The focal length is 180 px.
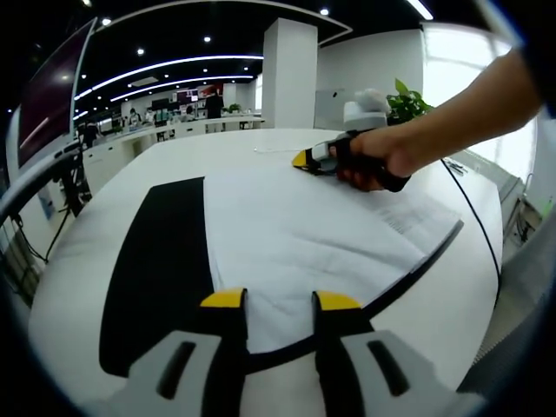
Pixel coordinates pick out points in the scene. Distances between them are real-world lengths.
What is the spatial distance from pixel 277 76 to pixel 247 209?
285.7cm

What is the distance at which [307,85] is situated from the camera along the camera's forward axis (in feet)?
8.225

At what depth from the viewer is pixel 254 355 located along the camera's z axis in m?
0.082

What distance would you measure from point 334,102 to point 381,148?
11.291 ft

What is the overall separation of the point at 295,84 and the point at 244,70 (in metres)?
4.652

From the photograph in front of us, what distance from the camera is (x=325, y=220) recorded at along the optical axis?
0.642 feet

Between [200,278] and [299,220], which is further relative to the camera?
[299,220]

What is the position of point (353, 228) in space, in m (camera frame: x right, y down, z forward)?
(0.077, 0.022, 0.181)

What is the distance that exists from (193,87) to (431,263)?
785.5 cm

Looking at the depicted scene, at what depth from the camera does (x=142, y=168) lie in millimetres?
396

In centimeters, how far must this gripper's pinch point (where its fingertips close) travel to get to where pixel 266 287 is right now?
1.7

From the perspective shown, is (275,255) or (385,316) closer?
(385,316)

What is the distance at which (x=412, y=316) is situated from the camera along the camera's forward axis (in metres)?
0.095

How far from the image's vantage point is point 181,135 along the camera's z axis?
188.6 cm

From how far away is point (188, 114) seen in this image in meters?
3.679

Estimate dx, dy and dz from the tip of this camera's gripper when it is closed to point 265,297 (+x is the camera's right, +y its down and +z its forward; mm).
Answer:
(-14, 5, 2)

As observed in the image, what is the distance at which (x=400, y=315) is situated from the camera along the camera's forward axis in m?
0.099

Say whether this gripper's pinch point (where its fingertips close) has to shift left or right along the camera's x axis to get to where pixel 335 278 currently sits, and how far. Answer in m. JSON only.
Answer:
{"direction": "right", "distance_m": 0.040}

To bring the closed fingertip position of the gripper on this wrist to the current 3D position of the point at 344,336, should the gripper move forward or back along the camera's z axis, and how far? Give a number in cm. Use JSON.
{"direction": "back", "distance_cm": 5.9}

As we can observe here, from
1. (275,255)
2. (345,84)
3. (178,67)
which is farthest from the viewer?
(178,67)

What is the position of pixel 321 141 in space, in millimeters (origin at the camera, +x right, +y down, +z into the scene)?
(168, -274, 701)

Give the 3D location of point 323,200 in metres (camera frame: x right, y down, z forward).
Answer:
(0.057, -0.010, 0.235)

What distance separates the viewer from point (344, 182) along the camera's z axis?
0.288 meters

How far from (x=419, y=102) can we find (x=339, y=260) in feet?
3.120

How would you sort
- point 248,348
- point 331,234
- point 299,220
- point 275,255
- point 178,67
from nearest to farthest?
point 248,348 → point 275,255 → point 331,234 → point 299,220 → point 178,67

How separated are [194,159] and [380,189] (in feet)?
1.441

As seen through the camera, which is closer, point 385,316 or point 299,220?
point 385,316
